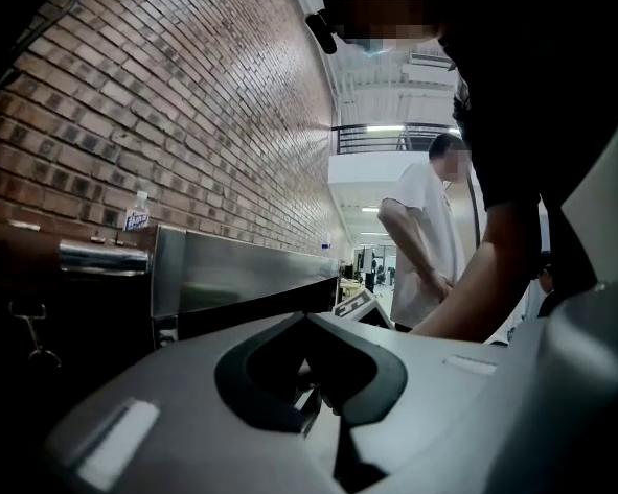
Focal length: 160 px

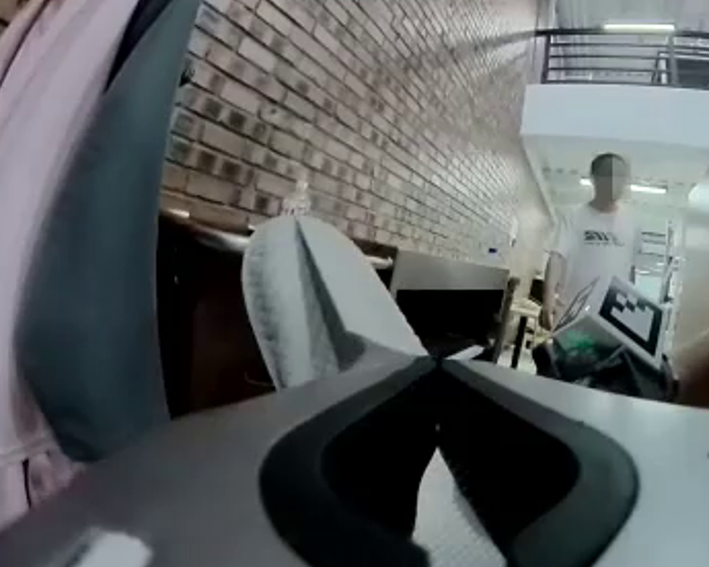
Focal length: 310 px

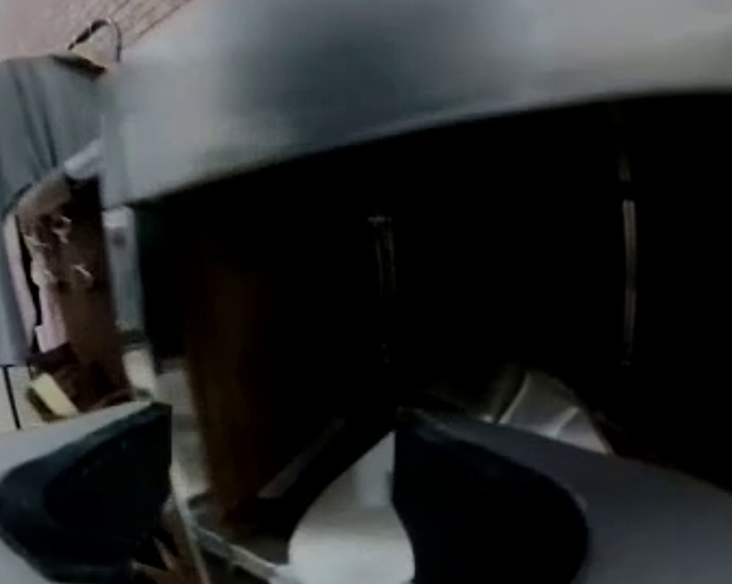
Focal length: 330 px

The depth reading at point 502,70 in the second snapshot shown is 1.877 m.
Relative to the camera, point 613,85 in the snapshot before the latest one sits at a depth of 1.869 m.
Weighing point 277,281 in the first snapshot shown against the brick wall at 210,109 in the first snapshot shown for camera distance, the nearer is point 277,281 in the first snapshot shown.
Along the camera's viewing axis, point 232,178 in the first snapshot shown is 0.722 m out.
